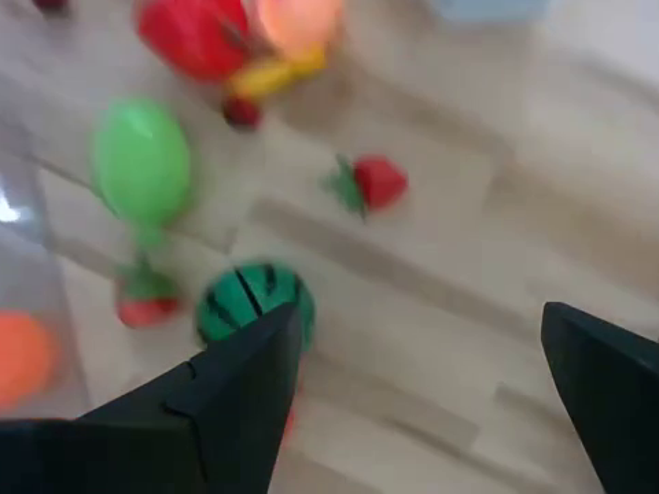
- Moving the orange ball at (7, 343) which way, left or right, would make it more off-centre in the picture?
Options: right | left
- left
- A curtain drawn sideways across the camera's view hides the orange ball at (7, 343) sooner than the striped melon ball at (261, 286). Was it drawn from the right or left?
Options: left | right
- left
- If the photo is trimmed a little at a time from the bottom, which of the red berry at (383, 183) or the striped melon ball at (261, 286) gets cut off first?
Options: the striped melon ball | the red berry
- the striped melon ball
- After turning this image a quarter turn clockwise, is the striped melon ball at (261, 286) above or below the red berry at (383, 183)?
Options: above | below
- above
